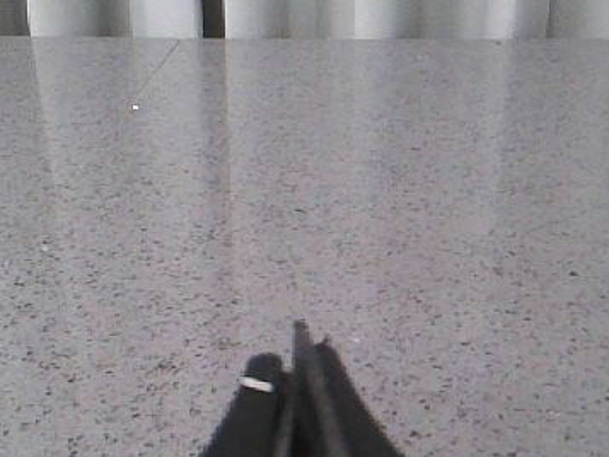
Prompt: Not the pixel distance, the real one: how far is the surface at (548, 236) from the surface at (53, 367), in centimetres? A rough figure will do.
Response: 22 centimeters

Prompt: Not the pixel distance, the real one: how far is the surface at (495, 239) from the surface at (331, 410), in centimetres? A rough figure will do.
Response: 29 centimeters

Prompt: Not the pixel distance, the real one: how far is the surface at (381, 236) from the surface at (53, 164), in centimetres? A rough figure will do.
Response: 19 centimeters

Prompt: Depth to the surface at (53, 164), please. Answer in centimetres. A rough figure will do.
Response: 45 centimeters

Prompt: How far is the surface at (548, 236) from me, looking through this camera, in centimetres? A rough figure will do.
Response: 38 centimeters

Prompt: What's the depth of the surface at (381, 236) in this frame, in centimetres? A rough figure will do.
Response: 37 centimeters

